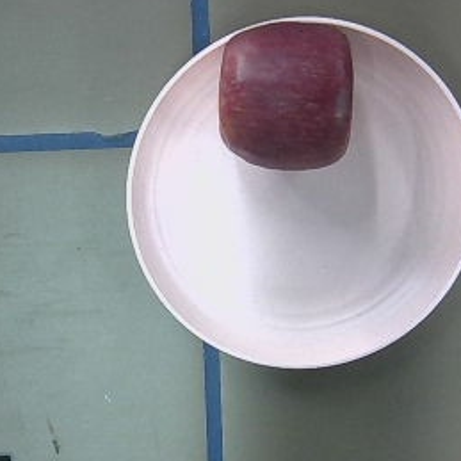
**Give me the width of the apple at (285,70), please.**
64 millimetres

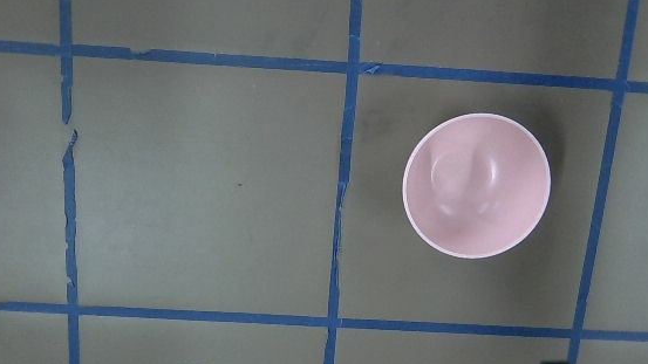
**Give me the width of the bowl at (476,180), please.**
117 millimetres

